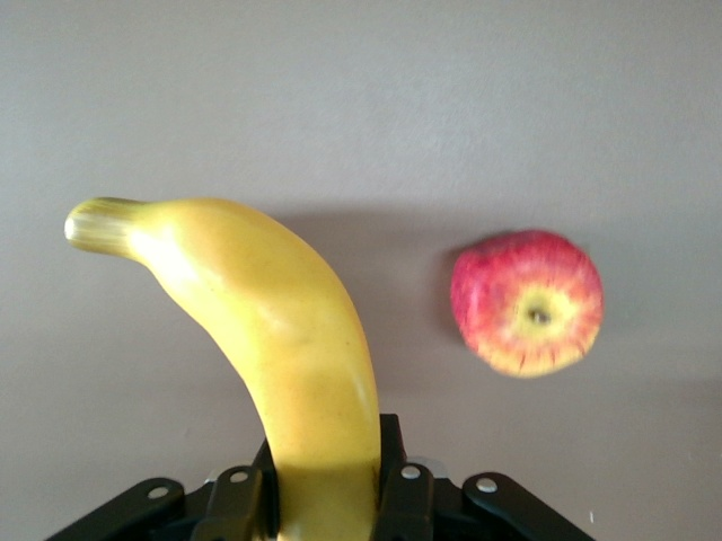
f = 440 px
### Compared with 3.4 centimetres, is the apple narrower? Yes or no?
no

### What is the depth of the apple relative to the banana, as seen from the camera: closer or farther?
farther

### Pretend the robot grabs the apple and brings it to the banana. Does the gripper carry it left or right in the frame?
left

